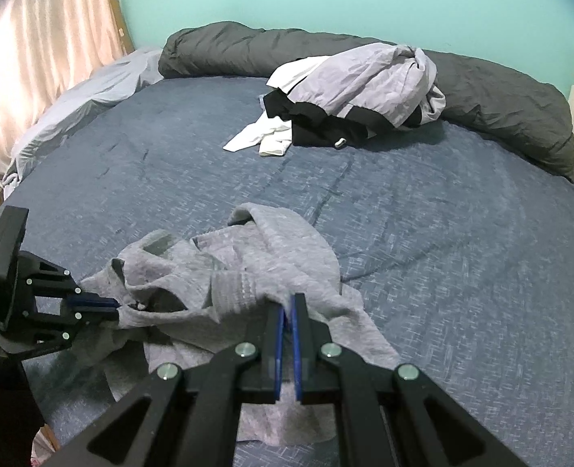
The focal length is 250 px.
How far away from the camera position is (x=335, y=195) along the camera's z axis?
43.1cm

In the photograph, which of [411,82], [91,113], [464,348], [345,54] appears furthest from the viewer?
[91,113]

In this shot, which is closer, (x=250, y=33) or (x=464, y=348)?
(x=464, y=348)

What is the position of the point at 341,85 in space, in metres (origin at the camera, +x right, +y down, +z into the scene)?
(0.119, -0.326, 0.471)

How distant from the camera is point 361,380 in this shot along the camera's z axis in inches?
2.53

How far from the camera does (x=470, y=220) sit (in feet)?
1.250

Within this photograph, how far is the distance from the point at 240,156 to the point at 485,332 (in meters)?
0.557

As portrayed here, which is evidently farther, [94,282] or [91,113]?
[91,113]

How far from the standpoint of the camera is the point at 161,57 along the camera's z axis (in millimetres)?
894

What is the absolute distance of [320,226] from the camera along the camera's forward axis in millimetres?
389

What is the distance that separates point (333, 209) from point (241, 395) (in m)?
0.368

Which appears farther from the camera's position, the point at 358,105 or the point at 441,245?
the point at 358,105

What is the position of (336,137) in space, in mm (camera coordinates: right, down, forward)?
(111, -215, 521)

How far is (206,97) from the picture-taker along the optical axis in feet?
2.544

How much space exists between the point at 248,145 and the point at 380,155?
0.975 feet

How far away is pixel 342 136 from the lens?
519 mm

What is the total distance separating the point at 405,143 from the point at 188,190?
1.683 feet

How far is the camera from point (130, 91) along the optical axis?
925 millimetres

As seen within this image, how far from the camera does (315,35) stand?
74.9cm

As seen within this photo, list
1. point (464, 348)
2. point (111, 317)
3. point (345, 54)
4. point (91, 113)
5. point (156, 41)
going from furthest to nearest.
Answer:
point (156, 41) > point (91, 113) > point (345, 54) > point (464, 348) > point (111, 317)

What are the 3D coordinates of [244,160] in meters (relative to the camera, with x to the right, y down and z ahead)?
(-0.088, -0.152, 0.504)

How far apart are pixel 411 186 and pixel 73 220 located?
745 mm

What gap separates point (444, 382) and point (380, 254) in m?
0.206
